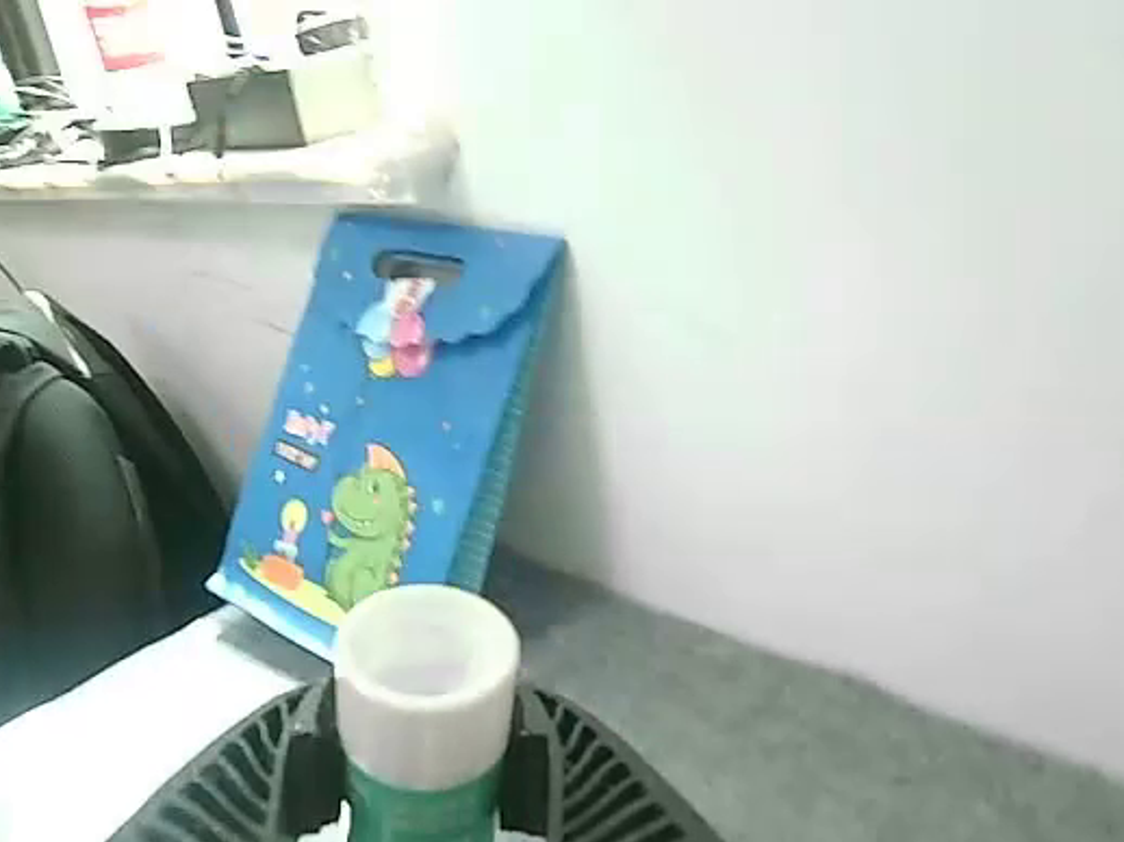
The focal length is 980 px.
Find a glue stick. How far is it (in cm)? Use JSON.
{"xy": [426, 836], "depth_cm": 11.6}
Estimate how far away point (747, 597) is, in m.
0.55
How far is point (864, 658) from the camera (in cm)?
50.5
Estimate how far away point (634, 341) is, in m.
0.53
